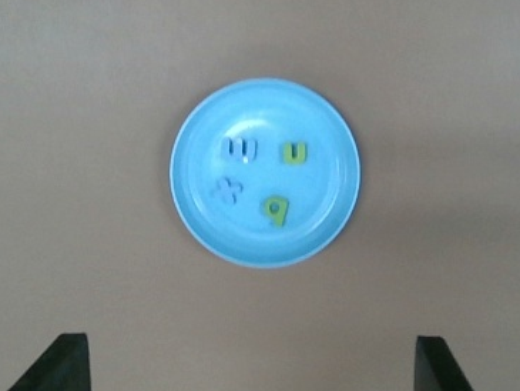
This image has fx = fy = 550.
Operator: pointing line of jaws within 5 cm of the bright blue round plate @ (x=264, y=156)
Yes or no?
Robot: yes
Operator: Along the line the hand is pointing, how far ahead of the fingertips does the bright blue round plate @ (x=264, y=156) lie?
Robot: about 43.9 cm
